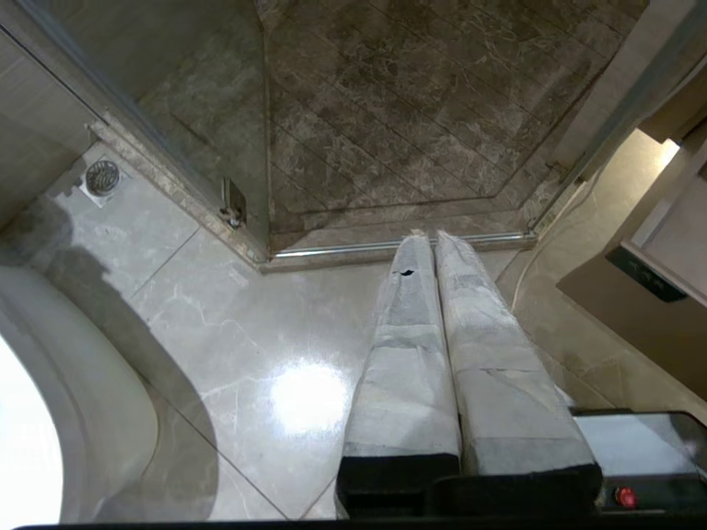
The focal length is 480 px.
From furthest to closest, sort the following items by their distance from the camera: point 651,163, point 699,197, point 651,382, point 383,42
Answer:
point 383,42 → point 651,163 → point 651,382 → point 699,197

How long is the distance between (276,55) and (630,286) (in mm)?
988

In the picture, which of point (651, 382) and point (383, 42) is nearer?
point (651, 382)

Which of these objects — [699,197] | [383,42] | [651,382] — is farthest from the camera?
[383,42]

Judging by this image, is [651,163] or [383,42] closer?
[651,163]

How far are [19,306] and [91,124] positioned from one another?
500 mm

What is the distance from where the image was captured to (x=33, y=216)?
117.7 centimetres

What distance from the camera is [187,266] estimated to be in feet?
3.658

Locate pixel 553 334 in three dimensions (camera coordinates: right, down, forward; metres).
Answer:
(0.432, 0.152, 1.005)

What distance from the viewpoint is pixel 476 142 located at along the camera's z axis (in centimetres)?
111.3

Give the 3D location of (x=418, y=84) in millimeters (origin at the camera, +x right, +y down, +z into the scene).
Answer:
(160, -437, 1166)

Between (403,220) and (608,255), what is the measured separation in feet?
1.728

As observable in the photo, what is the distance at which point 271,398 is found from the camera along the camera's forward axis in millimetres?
1024

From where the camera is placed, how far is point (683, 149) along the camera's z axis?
0.765 m

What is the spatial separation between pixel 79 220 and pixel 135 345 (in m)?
0.335

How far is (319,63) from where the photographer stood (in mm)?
1207

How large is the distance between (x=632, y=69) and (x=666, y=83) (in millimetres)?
68

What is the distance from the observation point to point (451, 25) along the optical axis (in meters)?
1.205

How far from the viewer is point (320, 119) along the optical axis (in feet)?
3.817

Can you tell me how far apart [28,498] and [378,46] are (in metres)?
1.121

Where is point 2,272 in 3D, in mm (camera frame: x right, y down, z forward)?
(-668, 16, 973)

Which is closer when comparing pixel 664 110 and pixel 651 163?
pixel 664 110

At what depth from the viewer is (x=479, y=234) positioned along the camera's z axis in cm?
102.8
